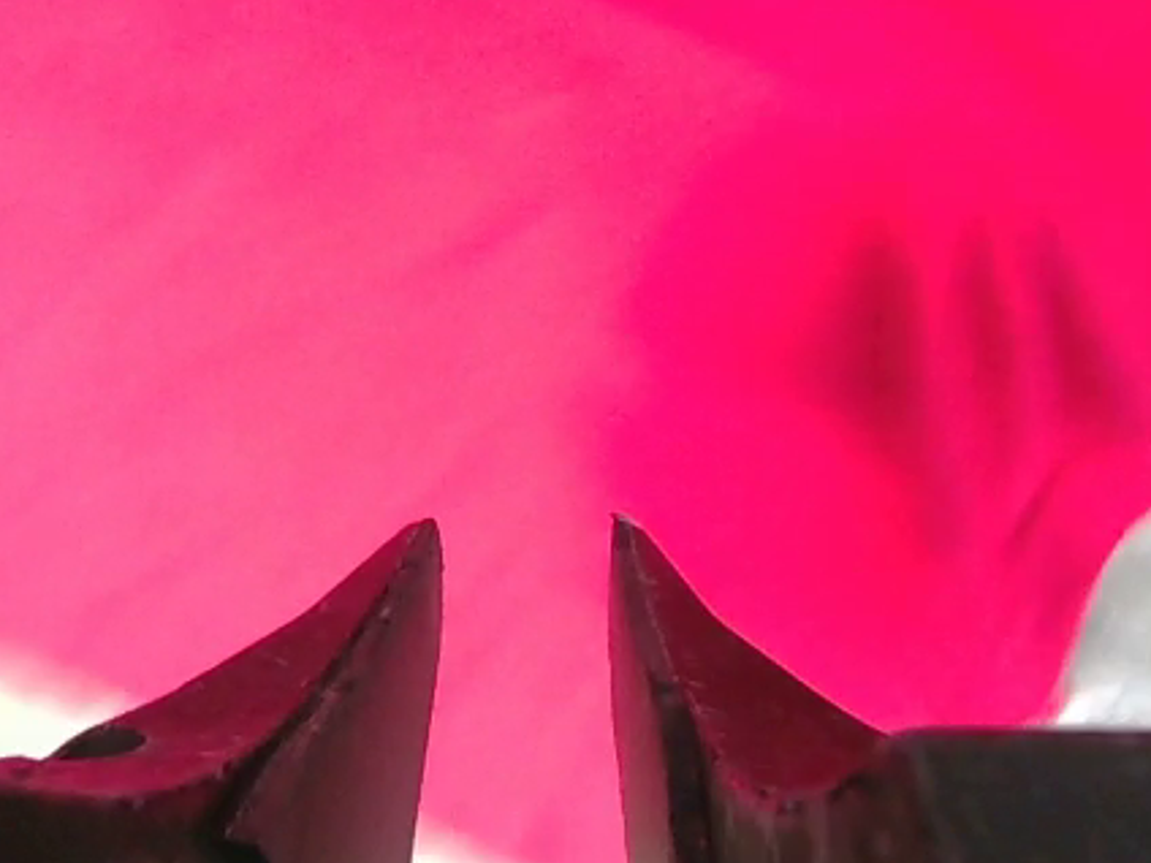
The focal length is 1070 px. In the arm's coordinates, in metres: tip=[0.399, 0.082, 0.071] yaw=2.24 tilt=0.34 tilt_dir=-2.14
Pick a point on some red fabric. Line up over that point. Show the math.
Red fabric: pixel (215, 175)
Where the gripper would land: (570, 347)
Offset right in the image ≈ -0.063 m
Offset up in the image ≈ 0.031 m
Image right, in the arm's axes = (cos(yaw), sin(yaw)) = (cos(2.24), sin(2.24)) = (-0.620, 0.784)
Image up, in the arm's axes = (-sin(yaw), cos(yaw)) = (-0.784, -0.620)
Move = offset right * image right + offset up * image up = -0.063 * (-0.620, 0.784) + 0.031 * (-0.784, -0.620) = (0.015, -0.069) m
Target = tip + move = (0.399, 0.082) + (0.015, -0.069) = (0.414, 0.013) m
Distance to move = sqrt(0.015^2 + (-0.069)^2) = 0.071 m
Already lined up (within 0.02 m)? 0.071 >= 0.02, so no
